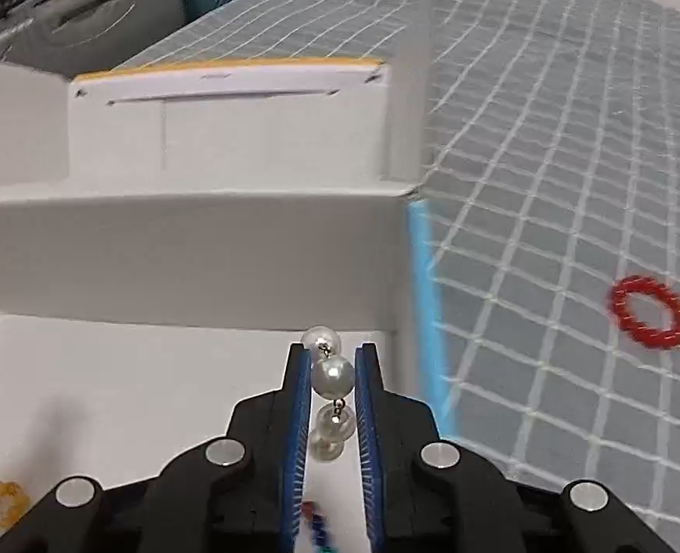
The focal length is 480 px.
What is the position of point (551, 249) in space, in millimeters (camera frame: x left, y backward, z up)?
(-179, -381, 21)

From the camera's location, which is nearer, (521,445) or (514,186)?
(521,445)

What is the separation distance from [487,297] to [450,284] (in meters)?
0.030

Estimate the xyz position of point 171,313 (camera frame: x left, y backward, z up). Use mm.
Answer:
(115, -316, -26)

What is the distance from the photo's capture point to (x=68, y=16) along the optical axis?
2.044 ft

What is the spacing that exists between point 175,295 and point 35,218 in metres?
0.104

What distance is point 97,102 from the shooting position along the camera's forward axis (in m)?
0.442

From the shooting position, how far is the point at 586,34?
69.9 centimetres

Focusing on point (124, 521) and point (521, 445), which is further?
point (521, 445)

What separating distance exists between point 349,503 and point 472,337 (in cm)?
13.9

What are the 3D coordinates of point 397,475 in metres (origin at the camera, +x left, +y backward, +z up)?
(-0.009, -0.074, -0.033)

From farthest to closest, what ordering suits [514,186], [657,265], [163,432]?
1. [514,186]
2. [657,265]
3. [163,432]

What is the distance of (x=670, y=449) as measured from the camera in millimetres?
250

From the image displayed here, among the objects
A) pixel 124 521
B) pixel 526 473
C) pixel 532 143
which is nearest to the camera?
pixel 124 521

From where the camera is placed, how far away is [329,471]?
264mm

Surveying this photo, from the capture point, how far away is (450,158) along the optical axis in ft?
1.562

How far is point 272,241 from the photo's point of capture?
26.0 cm

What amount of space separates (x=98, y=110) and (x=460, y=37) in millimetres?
570

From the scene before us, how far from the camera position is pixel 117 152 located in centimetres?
45.3

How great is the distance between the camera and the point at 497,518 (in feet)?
0.199

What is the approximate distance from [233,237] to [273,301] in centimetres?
5.9

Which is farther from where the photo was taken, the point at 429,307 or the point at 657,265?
the point at 657,265

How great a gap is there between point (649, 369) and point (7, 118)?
563mm
